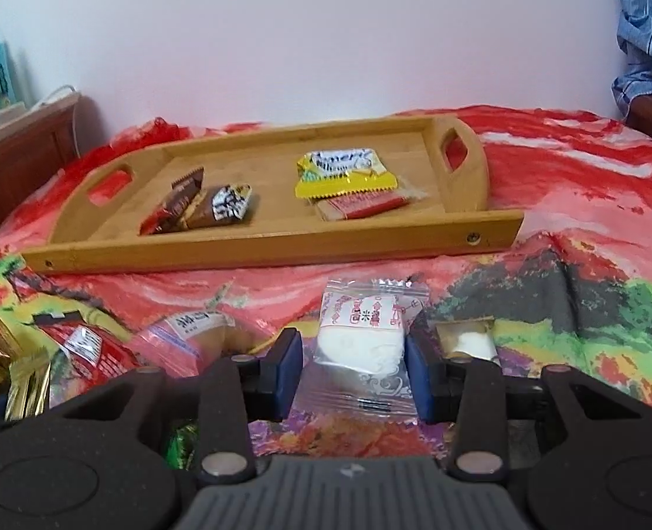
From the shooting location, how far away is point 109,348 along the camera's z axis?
0.689 feet

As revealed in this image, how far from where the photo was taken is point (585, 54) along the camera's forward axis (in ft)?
1.775

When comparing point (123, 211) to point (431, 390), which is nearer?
point (431, 390)

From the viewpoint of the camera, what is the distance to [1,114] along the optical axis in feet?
1.691

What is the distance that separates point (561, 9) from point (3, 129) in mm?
875

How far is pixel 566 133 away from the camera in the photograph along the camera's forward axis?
1.536 feet

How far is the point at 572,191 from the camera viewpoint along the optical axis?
31.9cm

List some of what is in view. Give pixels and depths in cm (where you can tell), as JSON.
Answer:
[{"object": "small clear packet", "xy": [363, 346]}, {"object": "pink packet", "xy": [195, 335], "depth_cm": 19.9}]

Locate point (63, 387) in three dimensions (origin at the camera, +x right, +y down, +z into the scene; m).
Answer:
(-0.154, 0.074, 0.216)

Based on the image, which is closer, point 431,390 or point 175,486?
point 175,486

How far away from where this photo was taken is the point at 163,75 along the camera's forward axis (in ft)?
2.226

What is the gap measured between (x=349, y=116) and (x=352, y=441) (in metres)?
0.588

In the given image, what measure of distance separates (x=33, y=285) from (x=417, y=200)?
0.325 m

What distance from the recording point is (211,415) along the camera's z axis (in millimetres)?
75

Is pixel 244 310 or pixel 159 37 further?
pixel 159 37

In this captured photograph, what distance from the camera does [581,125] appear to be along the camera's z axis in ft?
1.653

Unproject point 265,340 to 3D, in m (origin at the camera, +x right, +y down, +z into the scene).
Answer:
(-0.031, 0.039, 0.223)

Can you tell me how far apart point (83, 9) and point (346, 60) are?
1.678ft
